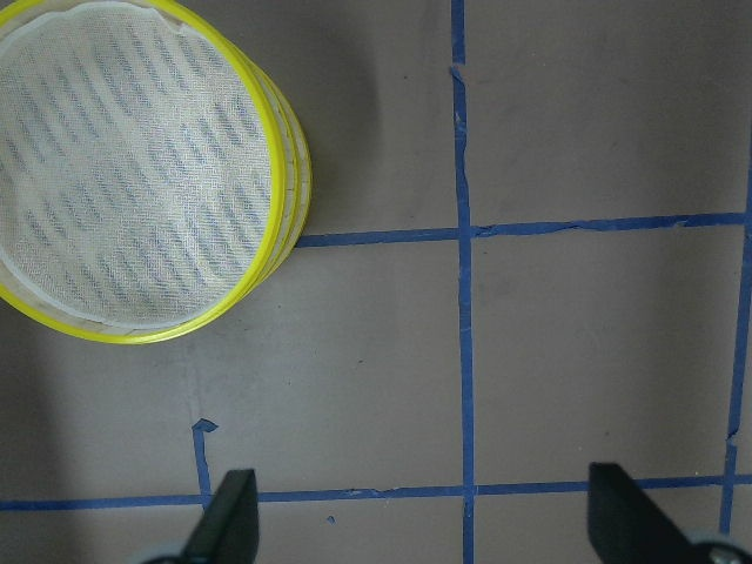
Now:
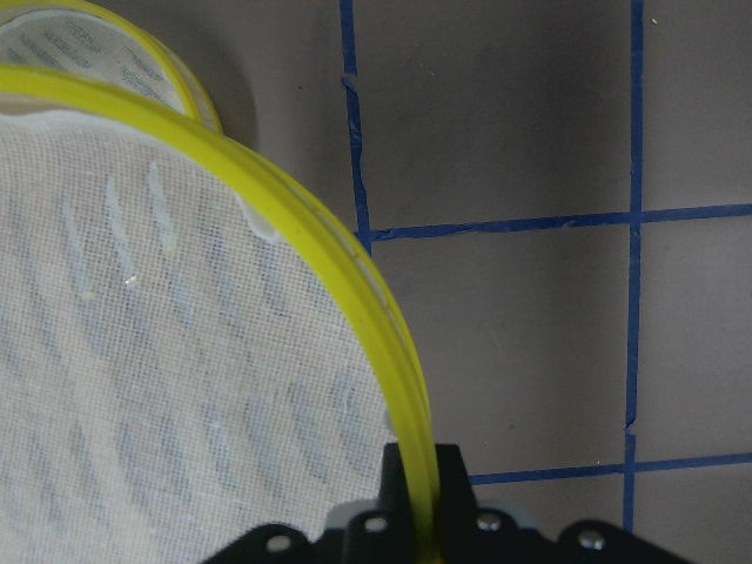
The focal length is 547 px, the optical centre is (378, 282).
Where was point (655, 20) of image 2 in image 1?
out of view
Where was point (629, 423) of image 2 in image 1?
[731, 434]
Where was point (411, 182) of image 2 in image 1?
[516, 177]
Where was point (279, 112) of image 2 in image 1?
[383, 102]
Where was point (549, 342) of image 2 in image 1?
[651, 347]
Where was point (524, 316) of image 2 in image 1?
[627, 319]
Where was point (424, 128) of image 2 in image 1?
[533, 121]
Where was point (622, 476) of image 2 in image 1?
[720, 488]
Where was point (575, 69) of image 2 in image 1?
[694, 62]
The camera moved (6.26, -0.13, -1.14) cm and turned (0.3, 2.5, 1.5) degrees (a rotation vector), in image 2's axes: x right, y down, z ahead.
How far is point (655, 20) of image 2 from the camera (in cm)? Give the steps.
Same point in image 1: out of view, so can't triangulate
Depth by eye ~ 44.1 cm
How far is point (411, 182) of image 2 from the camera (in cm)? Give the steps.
Same point in image 1: (516, 177)
Lens distortion: small
With the camera's turn undone = (516, 177) rotated by (-0.3, -2.5, -1.5) degrees = (488, 178)
Disparity in x = 488 - 411 = 77 px
Pixels from centre = 488 - 378 = 110 px
Depth = (focal length * move right - pixels from centre * move ahead) / disparity = (547 * 6.26 - 110 * (-1.14)) / 77 = (3424.22 - (-125.4)) / 77 = 3549.62 / 77 = 46.1 cm
